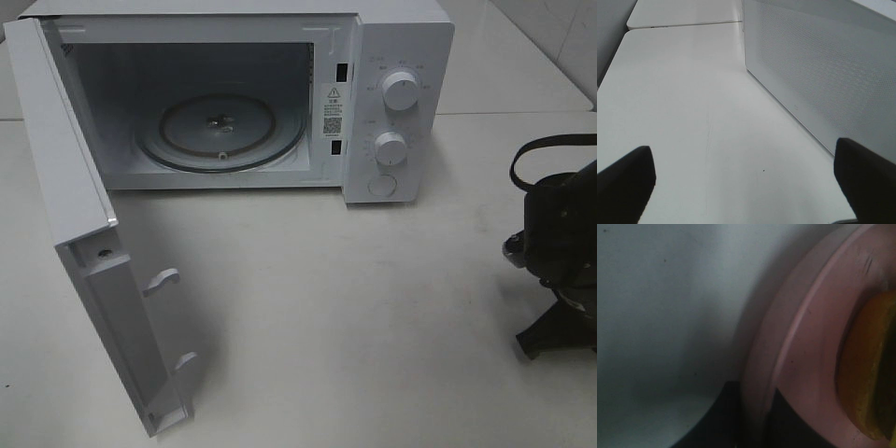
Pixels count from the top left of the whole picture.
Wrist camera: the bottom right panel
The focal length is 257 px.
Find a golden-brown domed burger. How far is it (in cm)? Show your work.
Position in the image: (872, 373)
Endpoints: (874, 296), (874, 440)
Size in the image = 440 − 296 = 144 px
Actual size ≈ 8.4 cm
Distance = focal length × actual size ÷ size in the image = 257 × 8.4 ÷ 144 = 15.0 cm
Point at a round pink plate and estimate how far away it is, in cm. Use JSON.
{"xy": [804, 336], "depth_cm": 14.0}
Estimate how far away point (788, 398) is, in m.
0.136
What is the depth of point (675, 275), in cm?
10.4
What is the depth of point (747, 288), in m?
0.128
